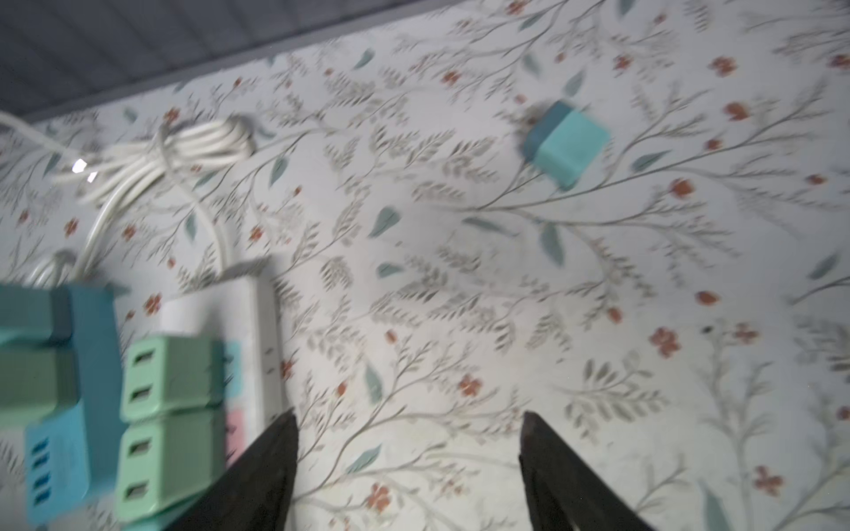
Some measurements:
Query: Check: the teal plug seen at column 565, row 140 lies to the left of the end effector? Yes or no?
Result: No.
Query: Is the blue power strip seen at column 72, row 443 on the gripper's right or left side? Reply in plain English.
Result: In this image, the blue power strip seen at column 72, row 443 sits on the gripper's left.
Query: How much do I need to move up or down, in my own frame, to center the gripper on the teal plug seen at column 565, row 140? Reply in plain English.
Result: Measured in the wrist cam image, the teal plug seen at column 565, row 140's vertical distance from the end effector's aim line is 62 millimeters up.
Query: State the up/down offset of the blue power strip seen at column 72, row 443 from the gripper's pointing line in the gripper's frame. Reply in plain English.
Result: The tool-frame vertical offset from the gripper line to the blue power strip seen at column 72, row 443 comes out to 115 millimeters down.
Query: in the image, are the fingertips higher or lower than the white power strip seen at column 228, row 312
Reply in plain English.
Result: The fingertips are lower in the image.
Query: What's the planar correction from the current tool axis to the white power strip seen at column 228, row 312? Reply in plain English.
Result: Aligning the claw with the white power strip seen at column 228, row 312 in the end effector's frame takes 128 millimeters left and 42 millimeters down.
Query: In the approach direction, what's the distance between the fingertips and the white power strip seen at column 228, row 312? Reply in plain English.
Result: The gripper's remaining advance to be level with the white power strip seen at column 228, row 312 is 116 millimeters.
